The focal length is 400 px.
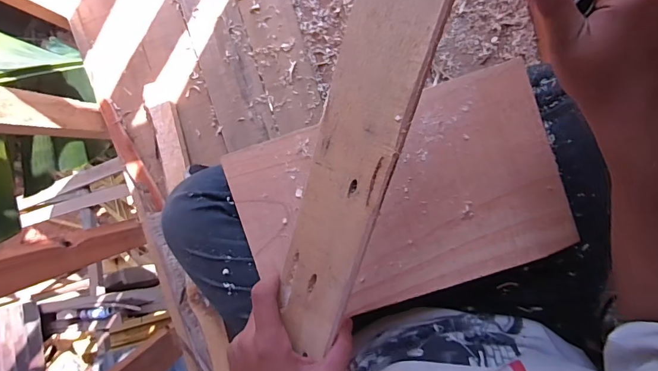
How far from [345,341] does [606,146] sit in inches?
9.62

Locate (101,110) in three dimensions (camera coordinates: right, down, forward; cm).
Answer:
(-38.3, -12.6, 66.3)

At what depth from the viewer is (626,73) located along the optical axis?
0.821 feet

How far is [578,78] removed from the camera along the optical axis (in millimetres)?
268

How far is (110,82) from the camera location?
2.193 feet

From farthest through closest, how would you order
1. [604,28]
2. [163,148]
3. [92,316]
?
1. [92,316]
2. [163,148]
3. [604,28]

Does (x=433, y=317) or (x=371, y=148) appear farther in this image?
(x=433, y=317)

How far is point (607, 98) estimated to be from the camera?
26.3cm

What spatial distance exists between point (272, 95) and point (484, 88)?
35.5 cm

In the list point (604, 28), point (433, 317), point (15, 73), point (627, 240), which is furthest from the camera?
point (15, 73)

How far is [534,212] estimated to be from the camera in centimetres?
40.9

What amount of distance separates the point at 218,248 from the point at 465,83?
12.61 inches

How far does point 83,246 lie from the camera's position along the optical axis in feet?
1.84

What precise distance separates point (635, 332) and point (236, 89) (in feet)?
1.91

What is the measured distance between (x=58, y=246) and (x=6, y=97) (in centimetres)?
20.1

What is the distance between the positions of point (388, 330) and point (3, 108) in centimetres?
54.5

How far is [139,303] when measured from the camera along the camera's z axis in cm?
165.0

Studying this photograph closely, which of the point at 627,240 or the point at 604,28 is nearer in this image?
the point at 604,28

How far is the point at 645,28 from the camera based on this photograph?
0.24 metres

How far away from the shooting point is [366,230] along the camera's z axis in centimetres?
28.8

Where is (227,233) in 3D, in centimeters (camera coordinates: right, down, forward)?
(-11.4, 5.4, 44.7)

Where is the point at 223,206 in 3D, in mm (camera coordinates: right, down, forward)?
(-118, 24, 446)
